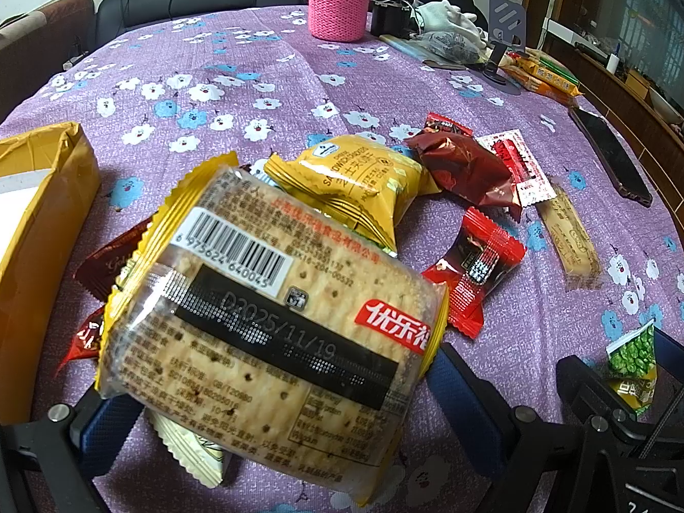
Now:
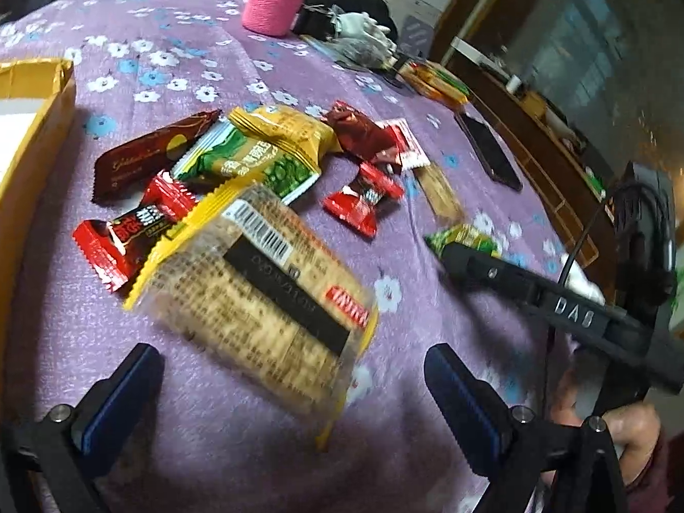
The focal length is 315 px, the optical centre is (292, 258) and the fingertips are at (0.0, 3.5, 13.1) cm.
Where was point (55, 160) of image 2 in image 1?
[75, 242]
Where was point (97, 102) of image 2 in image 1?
[128, 159]
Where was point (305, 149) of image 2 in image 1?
[373, 212]
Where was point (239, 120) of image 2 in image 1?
[278, 173]
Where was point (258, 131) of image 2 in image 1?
[304, 189]
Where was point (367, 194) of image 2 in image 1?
[473, 269]
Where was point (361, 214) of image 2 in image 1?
[463, 301]
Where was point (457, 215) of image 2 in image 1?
[591, 268]
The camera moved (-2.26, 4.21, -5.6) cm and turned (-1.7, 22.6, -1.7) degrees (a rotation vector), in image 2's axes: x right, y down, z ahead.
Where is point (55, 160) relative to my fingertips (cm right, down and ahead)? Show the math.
Match in image 1: (75, 242)
Lens distortion: large, but it mostly cancels out here
With the camera's turn undone = (75, 242) rotated by (1.7, -22.6, 1.7) degrees = (-196, 209)
Shift in x = -196 - 55 = -251 px
Pixels from centre = -196 - 292 = -488 px
Depth = (focal length * move right - pixels from centre * move ahead) / shift = (315 * (-2.26) - (-488) * (-5.6)) / (-251) = (-711.9 - 2732.8) / (-251) = -3444.7 / (-251) = 13.7 cm
Right of the camera ~ -13.7 cm
Down from the camera ~ -5.7 cm
Offset = (right, down, depth) - fingertips = (-13.7, -5.7, 13.7) - (0.0, 3.5, 13.1) = (-13.7, -9.2, 0.6) cm
Would the fingertips close on that exact spot? no
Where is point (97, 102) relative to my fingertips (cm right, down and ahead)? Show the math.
Match in image 1: (128, 159)
Lens distortion: too large to triangulate
Depth by eye ~ 18.0 cm
Right of the camera ~ -14.6 cm
Down from the camera ~ -11.7 cm
Offset = (right, down, depth) - fingertips = (-14.6, -11.7, 18.0) - (0.0, 3.5, 13.1) = (-14.6, -15.2, 4.9) cm
Would the fingertips close on that exact spot? no
